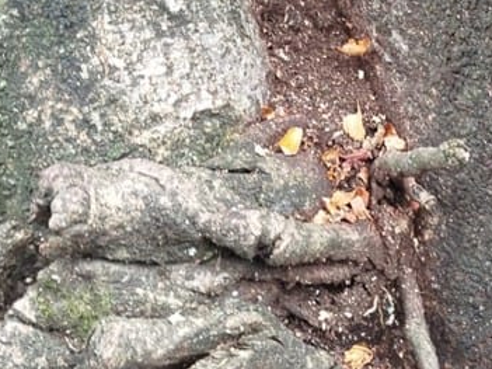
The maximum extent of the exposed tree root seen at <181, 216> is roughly 19.2 cm.
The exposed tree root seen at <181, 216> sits 86.8 cm from the camera.
